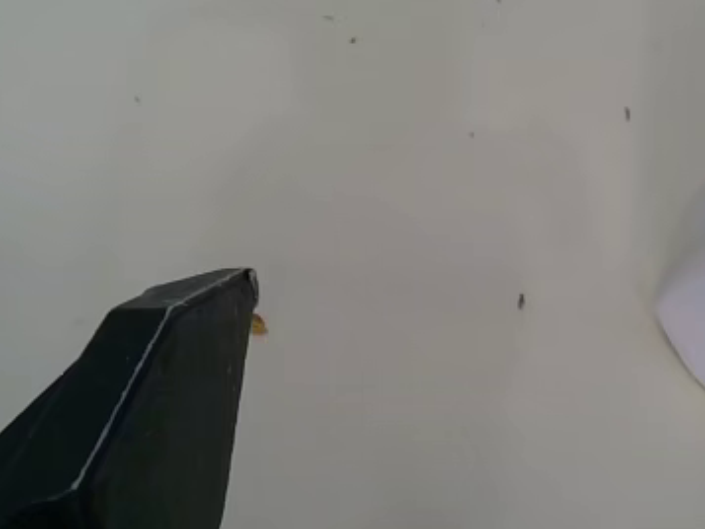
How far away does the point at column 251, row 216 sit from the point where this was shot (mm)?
about 230 mm

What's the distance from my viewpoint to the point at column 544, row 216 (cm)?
about 23.7 cm

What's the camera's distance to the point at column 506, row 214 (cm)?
about 23.6 cm

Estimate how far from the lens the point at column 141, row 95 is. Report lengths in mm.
about 247 mm

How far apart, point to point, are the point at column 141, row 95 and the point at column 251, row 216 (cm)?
about 5.6 cm

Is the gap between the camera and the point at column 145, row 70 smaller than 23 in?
yes

